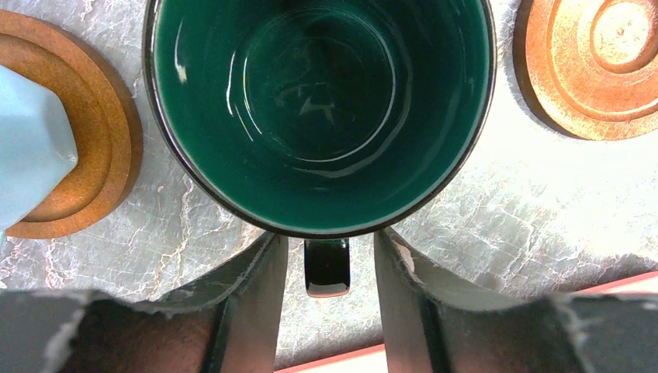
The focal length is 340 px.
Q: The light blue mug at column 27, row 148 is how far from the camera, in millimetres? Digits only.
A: 128
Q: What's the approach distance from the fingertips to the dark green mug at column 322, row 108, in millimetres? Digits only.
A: 45
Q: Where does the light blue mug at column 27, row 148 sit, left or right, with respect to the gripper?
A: left
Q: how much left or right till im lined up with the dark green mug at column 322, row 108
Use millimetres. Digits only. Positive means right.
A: -3
